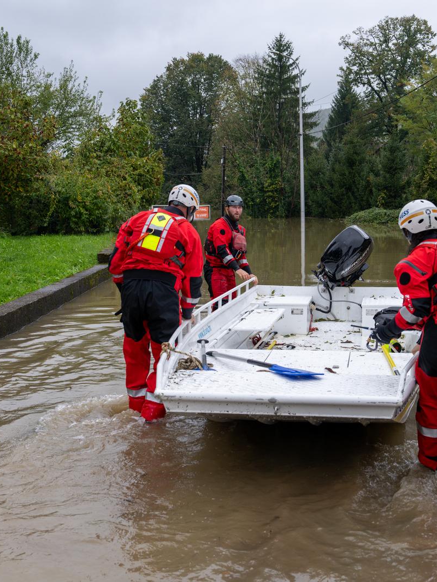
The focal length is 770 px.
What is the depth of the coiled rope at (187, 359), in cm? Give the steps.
Endpoints: (162, 349), (205, 369)
Real span ~ 35.7 cm
Apparent span = sqrt((205 - 162)**2 + (369 - 349)**2) = 47 px
Distance = focal length * real span / apparent span = 770 * 35.7 / 47 = 584.9 cm
